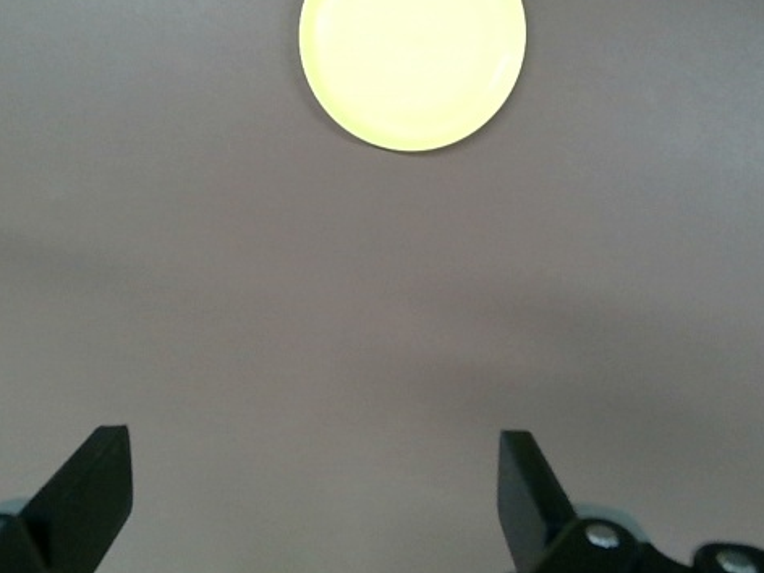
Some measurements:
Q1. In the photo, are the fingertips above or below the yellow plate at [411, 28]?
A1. below

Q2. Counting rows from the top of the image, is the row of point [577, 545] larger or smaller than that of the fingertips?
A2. larger

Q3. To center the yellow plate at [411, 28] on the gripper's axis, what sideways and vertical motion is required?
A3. right by 5.5 cm, up by 17.5 cm

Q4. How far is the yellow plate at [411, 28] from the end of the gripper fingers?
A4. approx. 42.0 cm

